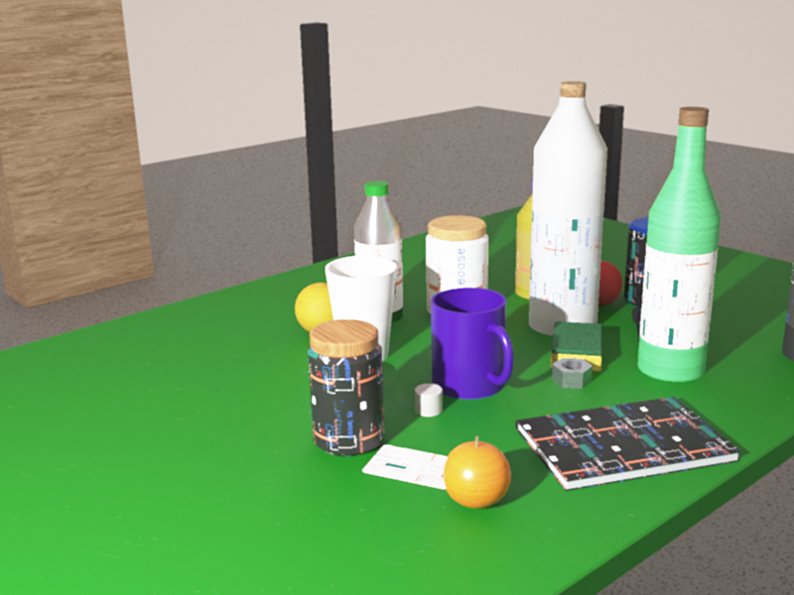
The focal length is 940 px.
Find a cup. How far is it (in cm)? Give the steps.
Location: (363, 292)
Edge pixels: (331, 304), (391, 309)
Size in the image = √((391 - 331)² + (309 - 304)²) = 60 px
Actual size ≈ 7.1 cm
Distance = focal length × actual size / size in the image = 940 × 7.1 / 60 = 111.2 cm
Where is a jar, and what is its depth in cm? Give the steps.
Location: (346, 387)
Edge pixels: (343, 318), (349, 455)
Size in the image = √((349 - 343)² + (455 - 318)²) = 137 px
Actual size ≈ 13.4 cm
Distance = focal length × actual size / size in the image = 940 × 13.4 / 137 = 91.9 cm
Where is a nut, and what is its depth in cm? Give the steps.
Location: (572, 373)
Edge pixels: (552, 373), (592, 373)
Size in the image = 592 - 552 = 40 px
Actual size ≈ 4.4 cm
Distance = focal length × actual size / size in the image = 940 × 4.4 / 40 = 103.4 cm
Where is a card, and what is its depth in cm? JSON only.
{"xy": [408, 466], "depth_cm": 90.7}
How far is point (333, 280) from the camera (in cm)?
109.3
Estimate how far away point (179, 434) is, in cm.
97.8
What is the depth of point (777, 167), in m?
5.171
